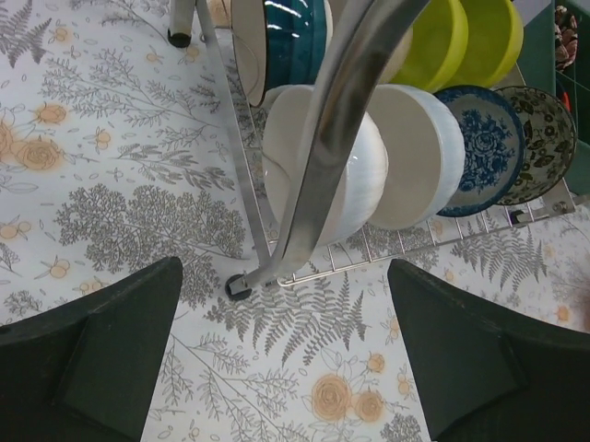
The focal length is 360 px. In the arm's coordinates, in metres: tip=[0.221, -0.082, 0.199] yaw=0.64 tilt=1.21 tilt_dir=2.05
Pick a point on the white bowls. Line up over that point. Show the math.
White bowls: at (359, 176)
Going straight down, the gripper lands at: (206, 302)
Error right in the picture ≈ 0.063 m
Error up in the picture ≈ 0.066 m
Picture right, in the arm's axes = (cos(yaw), sin(yaw)) = (cos(0.64), sin(0.64)) = (0.802, 0.597)
Picture up, in the arm's axes = (-sin(yaw), cos(yaw)) = (-0.597, 0.802)
Move = error right × picture right + error up × picture up = 0.063 × (0.802, 0.597) + 0.066 × (-0.597, 0.802) = (0.011, 0.091) m
Target = tip + move = (0.221, -0.082) + (0.011, 0.091) = (0.232, 0.009) m
Length of the move = √(0.011² + 0.091²) = 0.092 m
Lined up before the move (within 0.02 m)? 0.092 ≥ 0.02, so no
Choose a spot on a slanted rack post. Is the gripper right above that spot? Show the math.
Slanted rack post: at (332, 138)
Going straight down, the gripper lands at: (206, 302)
Error right in the picture ≈ 0.006 m
Error up in the picture ≈ 0.044 m
Picture right, in the arm's axes = (cos(yaw), sin(yaw)) = (cos(0.64), sin(0.64)) = (0.802, 0.597)
Picture up, in the arm's axes = (-sin(yaw), cos(yaw)) = (-0.597, 0.802)
Move = error right × picture right + error up × picture up = 0.006 × (0.802, 0.597) + 0.044 × (-0.597, 0.802) = (-0.021, 0.039) m
Target = tip + move = (0.221, -0.082) + (-0.021, 0.039) = (0.200, -0.043) m
Length of the move = √((-0.021)² + 0.039²) = 0.044 m
Lined up (within 0.02 m)? 0.044 ≥ 0.02, so no
